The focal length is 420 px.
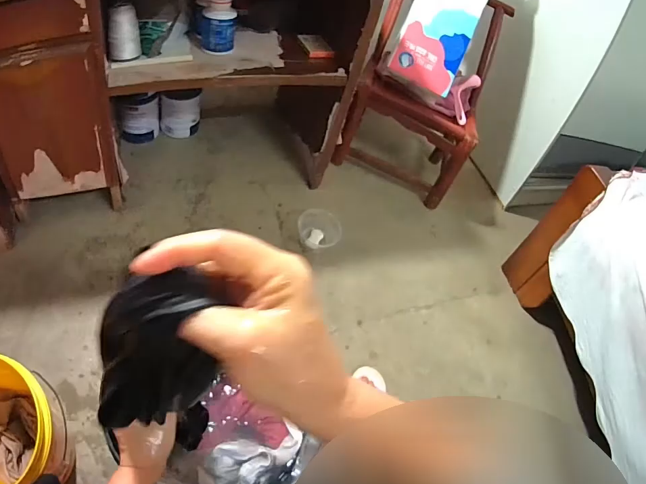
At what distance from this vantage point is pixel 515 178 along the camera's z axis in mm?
1416

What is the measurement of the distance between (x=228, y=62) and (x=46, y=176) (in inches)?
19.82

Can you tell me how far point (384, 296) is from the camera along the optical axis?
1105 mm

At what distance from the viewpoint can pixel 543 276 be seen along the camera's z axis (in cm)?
113.5

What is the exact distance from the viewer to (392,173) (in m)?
1.398

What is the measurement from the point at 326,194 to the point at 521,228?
30.88 inches

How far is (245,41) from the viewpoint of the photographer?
3.069 feet

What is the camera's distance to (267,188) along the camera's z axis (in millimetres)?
1240

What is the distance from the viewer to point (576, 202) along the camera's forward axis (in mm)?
976

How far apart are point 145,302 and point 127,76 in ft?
2.485

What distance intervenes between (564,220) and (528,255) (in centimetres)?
19.5

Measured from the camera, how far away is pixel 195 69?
32.53 inches

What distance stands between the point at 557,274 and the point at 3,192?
4.877 feet

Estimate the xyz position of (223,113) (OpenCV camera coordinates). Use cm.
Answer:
(-32.5, -45.5, 137.9)

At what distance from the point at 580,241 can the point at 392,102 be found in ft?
2.103

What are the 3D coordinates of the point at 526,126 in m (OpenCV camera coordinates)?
(0.728, -0.407, 1.293)

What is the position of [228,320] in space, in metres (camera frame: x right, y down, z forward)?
(-0.045, 0.037, 0.192)

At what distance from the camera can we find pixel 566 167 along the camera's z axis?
4.127ft
